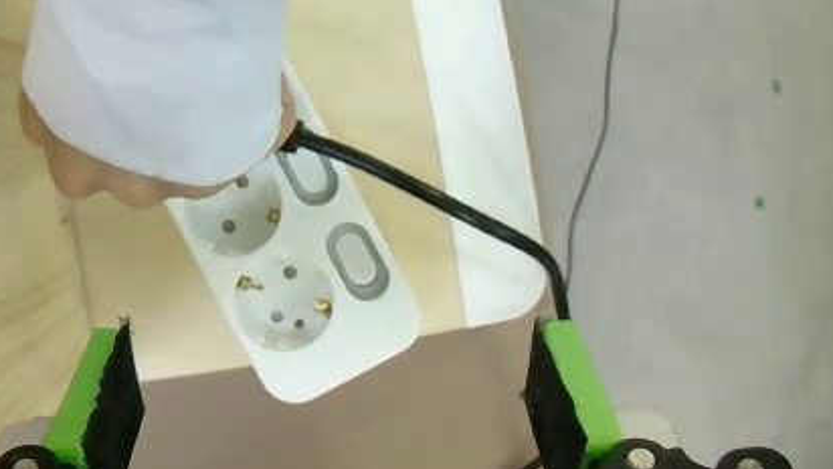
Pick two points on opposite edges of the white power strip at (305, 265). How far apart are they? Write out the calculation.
True span ≈ 6.9 cm
Opposite edges: (222, 310), (377, 227)
Span in pixels = √((377 − 222)² + (310 − 227)²) = 176 px
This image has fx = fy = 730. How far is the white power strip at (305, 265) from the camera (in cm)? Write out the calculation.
Distance = focal length × true span ÷ span in pixels = 730 × 6.9 ÷ 176 = 28.6 cm
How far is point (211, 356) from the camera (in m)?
0.319
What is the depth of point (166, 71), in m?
0.197
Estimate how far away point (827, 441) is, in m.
1.326
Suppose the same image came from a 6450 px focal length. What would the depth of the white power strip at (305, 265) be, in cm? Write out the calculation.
Distance = focal length × true span ÷ span in pixels = 6450 × 6.9 ÷ 176 = 252.9 cm
